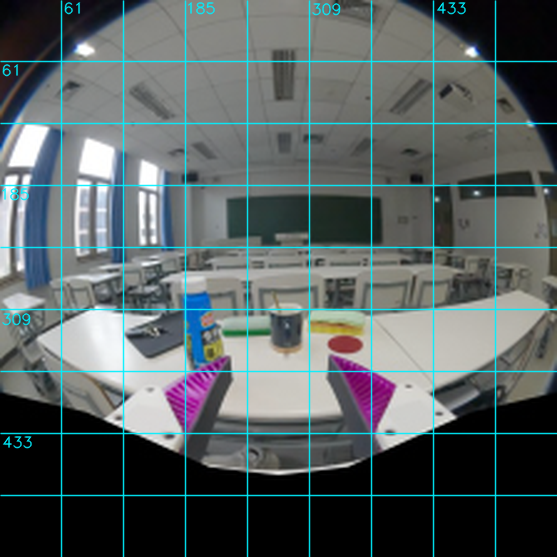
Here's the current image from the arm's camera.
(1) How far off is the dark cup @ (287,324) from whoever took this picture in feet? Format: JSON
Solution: {"result_ft": 1.5}
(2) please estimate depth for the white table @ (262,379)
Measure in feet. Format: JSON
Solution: {"result_ft": 1.3}
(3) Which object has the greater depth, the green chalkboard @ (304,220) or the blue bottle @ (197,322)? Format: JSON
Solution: {"result": "green chalkboard"}
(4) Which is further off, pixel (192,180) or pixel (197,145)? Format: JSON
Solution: {"result": "pixel (192,180)"}
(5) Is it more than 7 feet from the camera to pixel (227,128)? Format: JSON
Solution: {"result": true}
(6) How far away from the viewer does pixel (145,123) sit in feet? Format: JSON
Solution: {"result_ft": 7.3}
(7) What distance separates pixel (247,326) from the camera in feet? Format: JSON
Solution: {"result_ft": 1.9}
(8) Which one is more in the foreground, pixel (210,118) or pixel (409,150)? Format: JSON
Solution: {"result": "pixel (210,118)"}
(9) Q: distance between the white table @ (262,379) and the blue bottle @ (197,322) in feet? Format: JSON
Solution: {"result_ft": 0.6}
